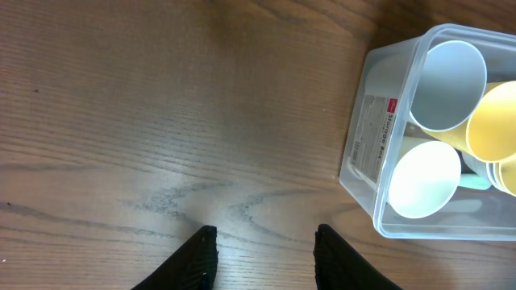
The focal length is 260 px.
<question>For the fingertips to meet the white cup near (450, 89), what sideways, vertical and forward/back shift is required, in cm?</question>
<answer>To get to the white cup near (450, 89): 18.1 centimeters right, 1.2 centimeters up and 17.5 centimeters forward.</answer>
<question>would 32 centimeters of forward travel leave the gripper short of the container near (384, 128)
Reply YES or NO.</question>
<answer>NO</answer>
<question>Looking at this frame, should the TCP go left to align with the container near (384, 128)? Reply YES or NO.</question>
<answer>NO</answer>
